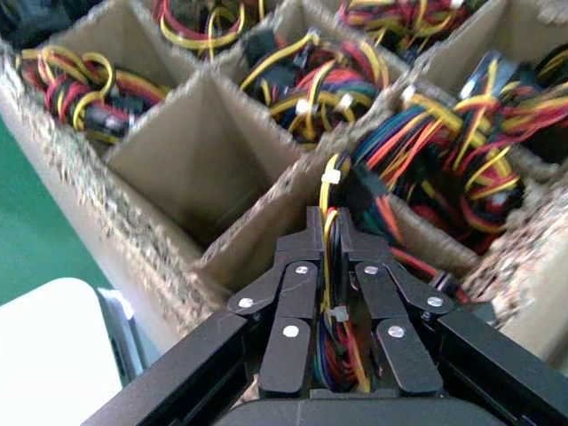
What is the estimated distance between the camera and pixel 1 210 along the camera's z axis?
1.197 meters

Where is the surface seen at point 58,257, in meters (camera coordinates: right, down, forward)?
(-0.632, 0.126, 1.109)

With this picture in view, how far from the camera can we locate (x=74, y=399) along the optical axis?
85.0cm

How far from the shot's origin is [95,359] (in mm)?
892

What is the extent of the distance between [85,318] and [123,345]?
112mm

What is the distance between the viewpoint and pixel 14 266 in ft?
3.671

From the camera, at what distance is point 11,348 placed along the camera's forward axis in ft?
2.985

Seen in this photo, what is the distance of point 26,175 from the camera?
1.234 metres

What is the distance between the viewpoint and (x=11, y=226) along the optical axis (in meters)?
1.170

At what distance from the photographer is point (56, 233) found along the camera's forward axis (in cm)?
113.9

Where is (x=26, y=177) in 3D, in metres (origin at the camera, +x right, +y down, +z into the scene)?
(-0.796, -0.108, 1.230)

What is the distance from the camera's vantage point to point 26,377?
0.877 meters

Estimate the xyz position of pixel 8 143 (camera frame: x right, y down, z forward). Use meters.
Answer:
(-0.893, -0.226, 1.293)
